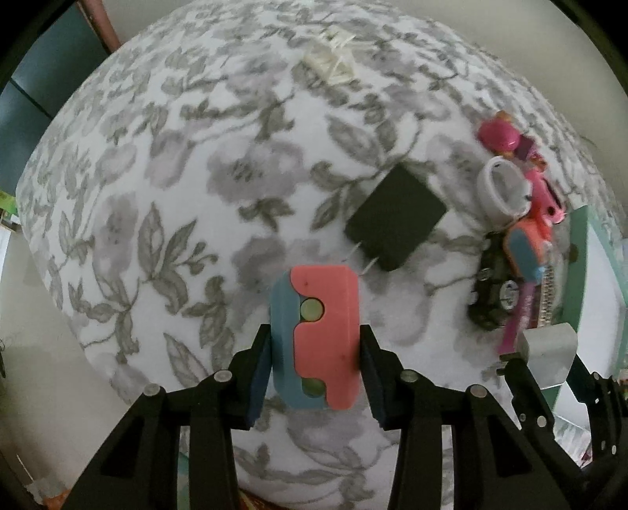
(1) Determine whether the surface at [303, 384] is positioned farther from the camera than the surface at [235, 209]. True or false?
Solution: false
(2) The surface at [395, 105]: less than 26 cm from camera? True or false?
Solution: true
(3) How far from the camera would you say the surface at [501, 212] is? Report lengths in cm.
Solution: approximately 13.8 cm
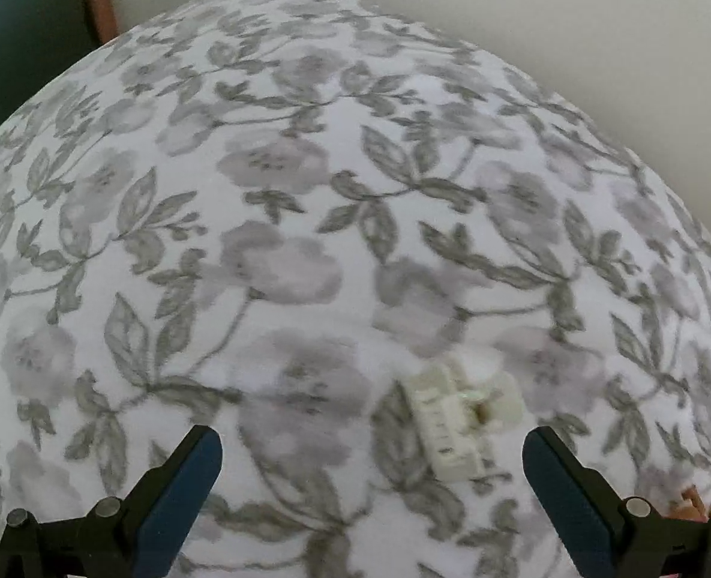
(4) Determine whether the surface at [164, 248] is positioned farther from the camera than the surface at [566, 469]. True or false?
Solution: true
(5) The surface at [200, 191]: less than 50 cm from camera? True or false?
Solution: true
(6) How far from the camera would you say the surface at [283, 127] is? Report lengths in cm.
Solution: approximately 24.5 cm
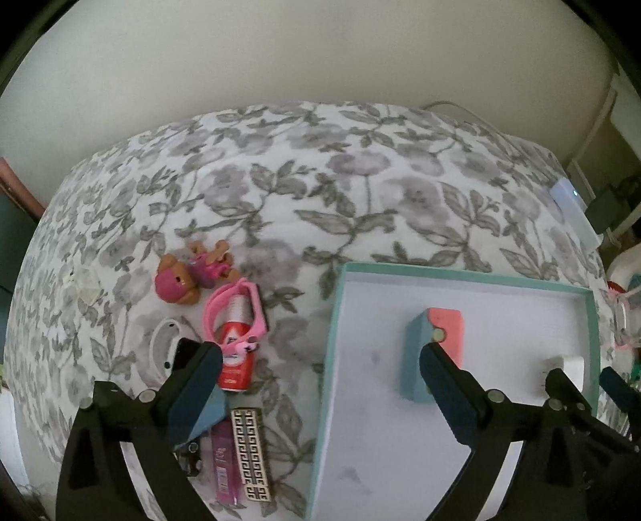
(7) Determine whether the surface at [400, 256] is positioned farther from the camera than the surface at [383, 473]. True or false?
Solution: true
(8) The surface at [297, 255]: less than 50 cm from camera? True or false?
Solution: true
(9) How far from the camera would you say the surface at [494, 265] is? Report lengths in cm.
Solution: approximately 19.9 cm
